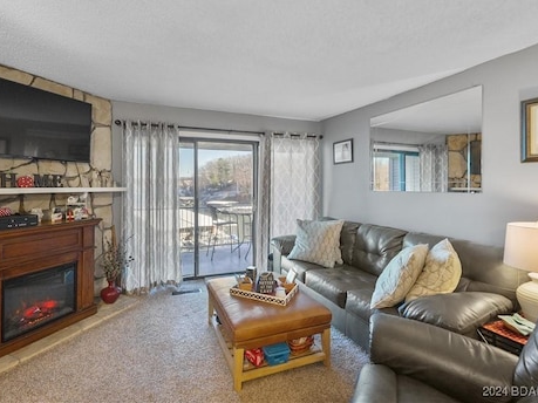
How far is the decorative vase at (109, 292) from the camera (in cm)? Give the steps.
Opposite edges: (116, 285), (103, 302)
Actual size ≈ 22.5 cm
Apparent size = √((116 − 103)² + (302 − 285)²) = 21 px
Focal length ≈ 290 px
Distance from the camera = focal length × actual size / apparent size = 290 × 22.5 / 21 = 310.7 cm
